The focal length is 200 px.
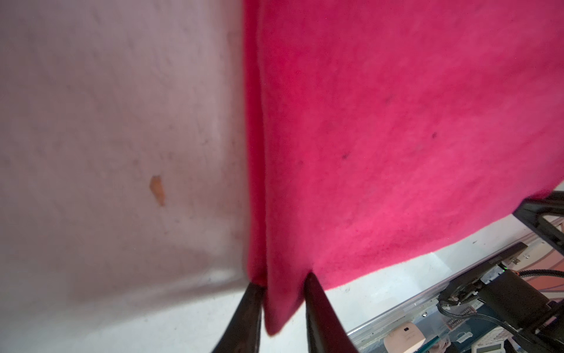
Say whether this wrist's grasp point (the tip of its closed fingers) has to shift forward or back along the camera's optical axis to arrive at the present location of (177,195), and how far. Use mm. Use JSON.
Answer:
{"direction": "back", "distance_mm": 37}

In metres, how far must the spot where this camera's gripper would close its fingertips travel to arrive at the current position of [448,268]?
0.26

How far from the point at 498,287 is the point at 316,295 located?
0.40 meters

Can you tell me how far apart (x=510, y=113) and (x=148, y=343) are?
180 millimetres

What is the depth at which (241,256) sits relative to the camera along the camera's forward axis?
8.3 cm

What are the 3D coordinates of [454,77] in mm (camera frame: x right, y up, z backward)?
(52, 27, -60)

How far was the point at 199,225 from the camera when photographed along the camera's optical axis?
0.218ft

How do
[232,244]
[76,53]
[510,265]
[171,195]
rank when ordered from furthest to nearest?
[510,265] → [232,244] → [171,195] → [76,53]

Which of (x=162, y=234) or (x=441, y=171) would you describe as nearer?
(x=162, y=234)

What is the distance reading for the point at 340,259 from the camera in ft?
0.34

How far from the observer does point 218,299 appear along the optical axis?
9.2 cm

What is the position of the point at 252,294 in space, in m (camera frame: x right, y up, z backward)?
(-0.012, -0.045, -0.078)

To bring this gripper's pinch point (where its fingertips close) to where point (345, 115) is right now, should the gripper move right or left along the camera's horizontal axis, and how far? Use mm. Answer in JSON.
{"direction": "right", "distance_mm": 18}

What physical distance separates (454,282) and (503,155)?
0.28 m

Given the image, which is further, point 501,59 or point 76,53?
point 501,59

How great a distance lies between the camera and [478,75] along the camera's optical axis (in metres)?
0.06

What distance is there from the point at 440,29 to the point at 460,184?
0.08 m

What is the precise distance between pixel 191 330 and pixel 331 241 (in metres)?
0.08

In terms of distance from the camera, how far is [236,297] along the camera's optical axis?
9.8cm

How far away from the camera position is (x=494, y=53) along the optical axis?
6.1cm

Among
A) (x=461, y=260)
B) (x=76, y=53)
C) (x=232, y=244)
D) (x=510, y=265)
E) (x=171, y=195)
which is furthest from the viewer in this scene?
(x=510, y=265)

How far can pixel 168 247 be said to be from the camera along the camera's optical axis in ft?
0.22

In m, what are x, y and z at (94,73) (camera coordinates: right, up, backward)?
(-0.036, 0.018, -0.037)

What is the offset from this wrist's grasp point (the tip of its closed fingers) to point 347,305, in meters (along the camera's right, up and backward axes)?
(0.054, -0.051, -0.069)

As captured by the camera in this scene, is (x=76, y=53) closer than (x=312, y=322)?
Yes

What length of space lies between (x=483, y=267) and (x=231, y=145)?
1.410 ft

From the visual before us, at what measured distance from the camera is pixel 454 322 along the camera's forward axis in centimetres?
55.5
